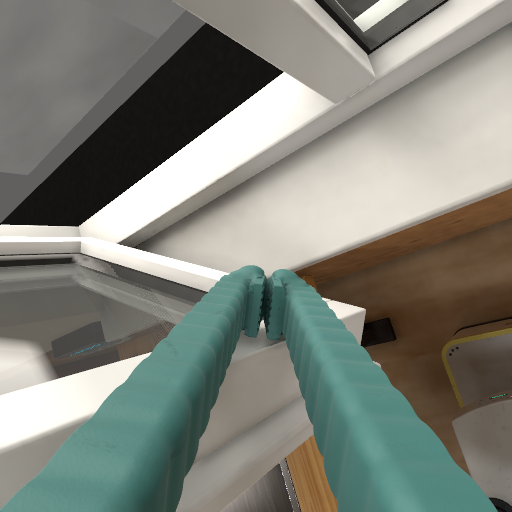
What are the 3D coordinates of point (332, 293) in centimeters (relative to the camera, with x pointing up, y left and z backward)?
(-16.3, -33.3, -173.3)

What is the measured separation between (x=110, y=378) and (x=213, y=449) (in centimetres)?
8.4

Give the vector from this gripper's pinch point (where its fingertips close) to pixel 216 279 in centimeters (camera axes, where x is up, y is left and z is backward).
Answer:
(0.5, 5.5, -18.1)

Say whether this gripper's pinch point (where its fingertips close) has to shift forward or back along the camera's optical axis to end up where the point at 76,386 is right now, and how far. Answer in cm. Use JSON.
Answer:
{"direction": "back", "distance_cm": 11.3}

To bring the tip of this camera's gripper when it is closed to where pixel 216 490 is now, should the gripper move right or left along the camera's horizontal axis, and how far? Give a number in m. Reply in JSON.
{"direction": "left", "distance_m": 0.028}

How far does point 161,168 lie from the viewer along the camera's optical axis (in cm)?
60.7

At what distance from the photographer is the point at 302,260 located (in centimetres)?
52.4

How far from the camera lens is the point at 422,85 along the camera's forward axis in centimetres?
43.0

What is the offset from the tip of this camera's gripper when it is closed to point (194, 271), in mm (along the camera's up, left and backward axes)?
(14, 86, -209)

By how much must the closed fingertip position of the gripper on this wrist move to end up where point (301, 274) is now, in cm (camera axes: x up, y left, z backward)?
(-1.7, -11.8, -78.9)

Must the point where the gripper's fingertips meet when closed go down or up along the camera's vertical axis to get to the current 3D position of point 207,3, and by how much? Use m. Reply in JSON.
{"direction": "up", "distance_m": 0.195}

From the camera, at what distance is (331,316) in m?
0.214

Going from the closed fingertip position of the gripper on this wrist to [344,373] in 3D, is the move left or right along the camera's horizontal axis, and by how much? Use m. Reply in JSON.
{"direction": "right", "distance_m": 0.024}

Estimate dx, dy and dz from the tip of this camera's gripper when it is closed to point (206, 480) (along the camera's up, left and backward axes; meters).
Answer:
(-0.089, 0.034, 0.084)

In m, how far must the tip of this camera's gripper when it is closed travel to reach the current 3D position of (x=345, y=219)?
0.226

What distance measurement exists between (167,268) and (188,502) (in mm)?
359

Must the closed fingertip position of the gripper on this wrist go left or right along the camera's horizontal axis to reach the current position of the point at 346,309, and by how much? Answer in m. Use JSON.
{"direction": "right", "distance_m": 0.085}

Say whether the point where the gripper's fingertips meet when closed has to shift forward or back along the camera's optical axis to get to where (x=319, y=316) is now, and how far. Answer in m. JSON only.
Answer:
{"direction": "back", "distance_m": 0.090}

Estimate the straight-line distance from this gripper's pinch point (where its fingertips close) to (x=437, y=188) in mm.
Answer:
247
